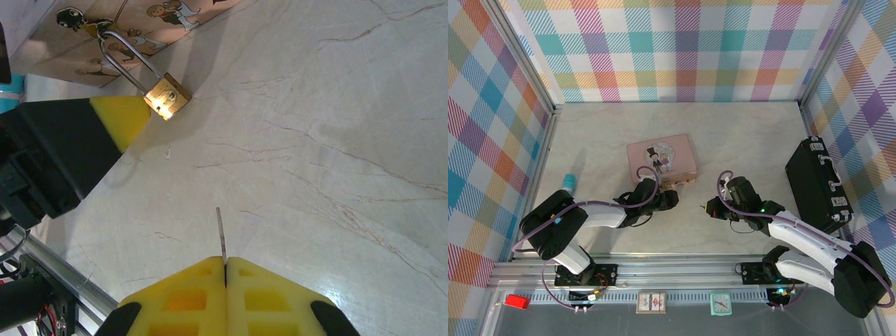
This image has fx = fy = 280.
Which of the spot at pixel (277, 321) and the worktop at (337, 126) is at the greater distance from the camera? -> The more distant is the worktop at (337, 126).
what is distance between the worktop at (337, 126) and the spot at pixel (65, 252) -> Looks like 0.381 m.
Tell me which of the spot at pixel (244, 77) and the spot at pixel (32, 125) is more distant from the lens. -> The spot at pixel (244, 77), it's more distant.
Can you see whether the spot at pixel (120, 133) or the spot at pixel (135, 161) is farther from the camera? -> The farther one is the spot at pixel (135, 161).
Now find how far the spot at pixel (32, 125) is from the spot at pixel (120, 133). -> Close to 0.055 m.
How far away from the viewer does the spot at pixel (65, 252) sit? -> The depth is 0.372 m.
